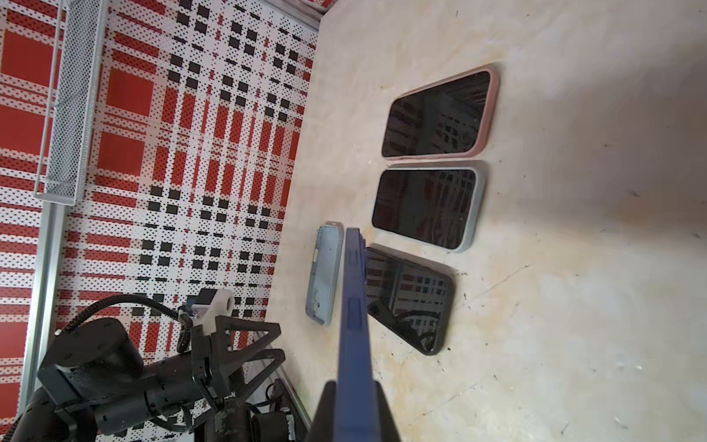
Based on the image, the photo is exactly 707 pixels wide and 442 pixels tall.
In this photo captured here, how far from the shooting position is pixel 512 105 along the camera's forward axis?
0.259 m

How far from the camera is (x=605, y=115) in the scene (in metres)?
0.202

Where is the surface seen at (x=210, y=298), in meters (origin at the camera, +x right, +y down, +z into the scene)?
(-0.204, 0.103, 0.411)

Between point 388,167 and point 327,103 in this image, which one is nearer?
point 388,167

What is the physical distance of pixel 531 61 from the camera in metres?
0.252

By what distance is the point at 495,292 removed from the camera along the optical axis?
244mm

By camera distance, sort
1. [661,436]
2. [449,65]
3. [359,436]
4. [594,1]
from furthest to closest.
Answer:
[449,65]
[594,1]
[661,436]
[359,436]

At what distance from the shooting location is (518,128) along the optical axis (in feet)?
0.824

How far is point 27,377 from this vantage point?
1.734ft

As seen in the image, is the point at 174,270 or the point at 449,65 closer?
the point at 449,65

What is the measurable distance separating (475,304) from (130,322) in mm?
710

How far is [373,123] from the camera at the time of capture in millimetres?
438

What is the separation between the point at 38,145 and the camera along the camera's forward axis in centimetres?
51.6

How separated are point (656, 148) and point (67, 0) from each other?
0.785 metres

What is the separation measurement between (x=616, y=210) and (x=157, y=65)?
29.50 inches

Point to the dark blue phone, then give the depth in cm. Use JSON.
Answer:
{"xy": [355, 311], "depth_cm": 9.3}

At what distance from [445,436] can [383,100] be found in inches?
14.89

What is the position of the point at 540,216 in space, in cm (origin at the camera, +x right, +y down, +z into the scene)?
(13.8, -0.3, 22.5)
